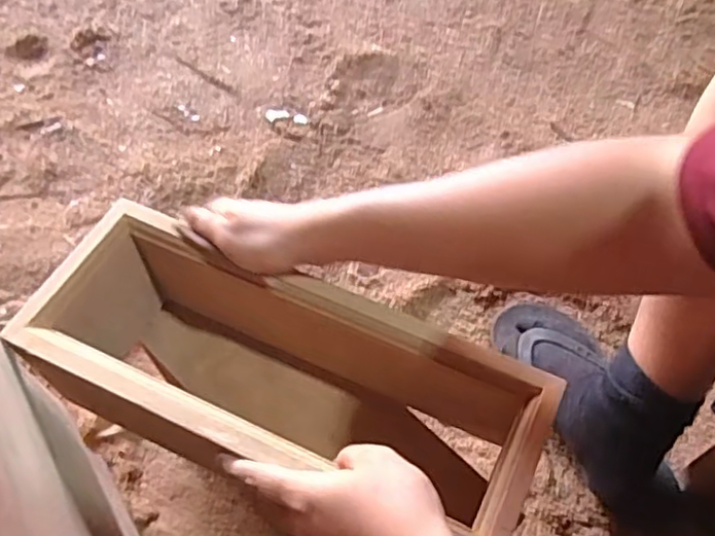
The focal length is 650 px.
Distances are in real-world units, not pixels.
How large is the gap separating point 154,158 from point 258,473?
0.624 metres

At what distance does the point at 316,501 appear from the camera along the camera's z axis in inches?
15.78

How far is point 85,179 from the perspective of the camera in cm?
92.0

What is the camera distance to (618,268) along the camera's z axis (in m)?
0.373

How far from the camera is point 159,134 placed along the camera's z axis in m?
0.972

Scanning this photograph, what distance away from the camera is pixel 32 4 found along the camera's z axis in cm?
111.5

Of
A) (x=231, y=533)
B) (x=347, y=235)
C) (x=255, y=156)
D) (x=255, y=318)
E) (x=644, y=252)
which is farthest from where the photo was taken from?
(x=255, y=156)

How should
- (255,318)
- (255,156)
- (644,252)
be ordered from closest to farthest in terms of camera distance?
(644,252)
(255,318)
(255,156)

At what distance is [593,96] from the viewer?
98.4 cm

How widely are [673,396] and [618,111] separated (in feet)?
1.764

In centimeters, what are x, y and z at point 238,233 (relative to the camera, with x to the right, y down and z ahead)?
(-8.9, -2.6, 50.2)

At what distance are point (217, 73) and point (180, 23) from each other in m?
0.142

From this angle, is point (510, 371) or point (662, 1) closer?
point (510, 371)

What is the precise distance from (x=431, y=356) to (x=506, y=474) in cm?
10.1

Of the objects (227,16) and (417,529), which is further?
(227,16)

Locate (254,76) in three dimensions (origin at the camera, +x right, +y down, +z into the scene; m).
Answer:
(-0.157, -0.294, 1.033)

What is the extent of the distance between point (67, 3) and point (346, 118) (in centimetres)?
52.0

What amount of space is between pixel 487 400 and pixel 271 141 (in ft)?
1.920

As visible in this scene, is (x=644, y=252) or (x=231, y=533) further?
(x=231, y=533)

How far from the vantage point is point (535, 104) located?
3.240 ft

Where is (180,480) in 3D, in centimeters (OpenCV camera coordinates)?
(-18.7, 22.7, 70.6)

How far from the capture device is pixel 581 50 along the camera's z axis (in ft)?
3.385

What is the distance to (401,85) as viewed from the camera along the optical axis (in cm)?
101.4
